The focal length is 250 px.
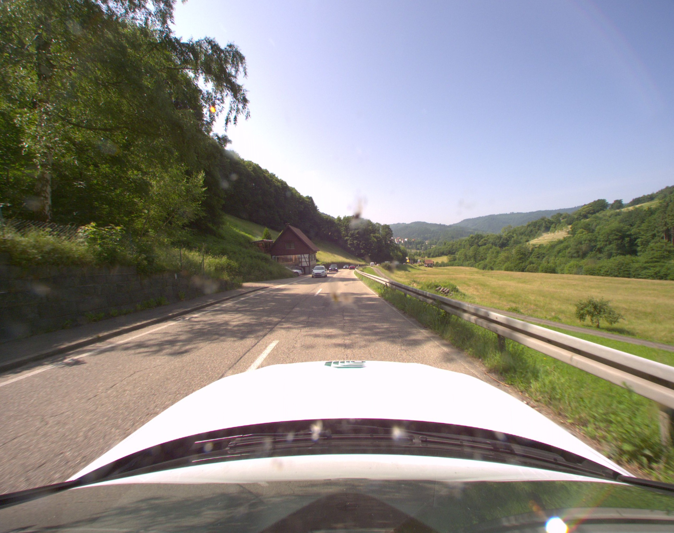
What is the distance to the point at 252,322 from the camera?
23.3ft

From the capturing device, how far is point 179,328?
21.5ft

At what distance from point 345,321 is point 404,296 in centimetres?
376

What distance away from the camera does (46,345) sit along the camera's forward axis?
16.4 feet

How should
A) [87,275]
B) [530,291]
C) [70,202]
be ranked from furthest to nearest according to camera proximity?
[530,291] > [70,202] > [87,275]

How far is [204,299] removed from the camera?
11.1 m

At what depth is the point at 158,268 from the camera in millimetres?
9536

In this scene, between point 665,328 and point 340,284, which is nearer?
point 340,284

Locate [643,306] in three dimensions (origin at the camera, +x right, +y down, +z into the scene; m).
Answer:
(53.62, 7.26, 44.87)

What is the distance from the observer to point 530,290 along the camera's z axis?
2652 inches

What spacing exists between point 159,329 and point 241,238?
37.5 metres

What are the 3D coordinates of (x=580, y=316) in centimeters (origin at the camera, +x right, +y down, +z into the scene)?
(3529, 747, 3730)

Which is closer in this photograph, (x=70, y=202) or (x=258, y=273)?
(x=70, y=202)

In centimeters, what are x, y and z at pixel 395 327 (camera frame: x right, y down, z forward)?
(135, 154, 633)

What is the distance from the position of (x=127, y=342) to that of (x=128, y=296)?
3.50 meters

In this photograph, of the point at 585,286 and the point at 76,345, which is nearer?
the point at 76,345

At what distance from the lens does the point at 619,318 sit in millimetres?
41147

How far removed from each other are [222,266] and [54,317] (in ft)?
50.6

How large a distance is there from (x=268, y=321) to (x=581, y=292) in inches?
3154

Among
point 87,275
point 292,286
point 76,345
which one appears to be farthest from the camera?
point 292,286

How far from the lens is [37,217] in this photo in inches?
413

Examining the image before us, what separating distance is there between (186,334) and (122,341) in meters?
1.19

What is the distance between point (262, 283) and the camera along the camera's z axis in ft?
69.0
